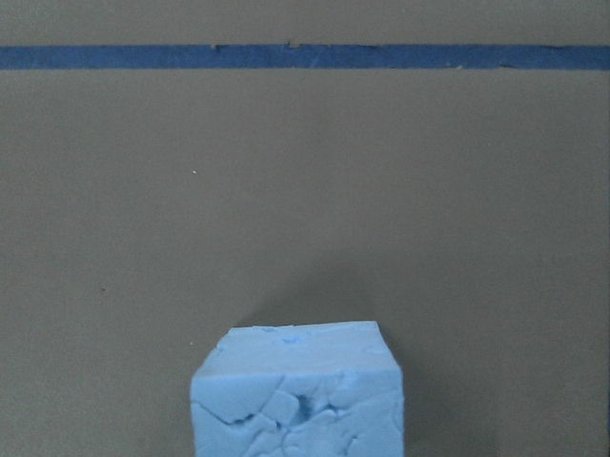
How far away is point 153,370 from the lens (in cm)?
18.6

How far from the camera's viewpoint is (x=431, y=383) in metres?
0.182

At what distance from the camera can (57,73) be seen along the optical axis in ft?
0.610

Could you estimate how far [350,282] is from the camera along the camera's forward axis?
18.3 cm

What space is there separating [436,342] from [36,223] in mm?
174

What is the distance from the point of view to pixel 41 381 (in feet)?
0.615

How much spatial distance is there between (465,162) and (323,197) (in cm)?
5.9

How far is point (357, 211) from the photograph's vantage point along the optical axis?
18.2 cm

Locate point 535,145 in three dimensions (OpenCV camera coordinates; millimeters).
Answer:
(93, -35, 179)

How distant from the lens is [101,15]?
0.185m

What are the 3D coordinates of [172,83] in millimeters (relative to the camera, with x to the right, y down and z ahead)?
(-55, -62, 184)

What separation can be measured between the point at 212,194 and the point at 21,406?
0.400 ft

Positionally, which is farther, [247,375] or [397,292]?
[397,292]

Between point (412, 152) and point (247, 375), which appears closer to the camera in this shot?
point (247, 375)

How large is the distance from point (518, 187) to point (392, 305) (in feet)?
0.230

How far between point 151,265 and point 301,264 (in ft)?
0.207

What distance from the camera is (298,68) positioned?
7.19 inches

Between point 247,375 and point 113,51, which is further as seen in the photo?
point 113,51

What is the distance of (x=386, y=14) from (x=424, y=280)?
11.0 cm

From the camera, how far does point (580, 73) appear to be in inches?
7.03

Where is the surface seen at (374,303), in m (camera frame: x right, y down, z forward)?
(0.028, 0.030, 0.182)
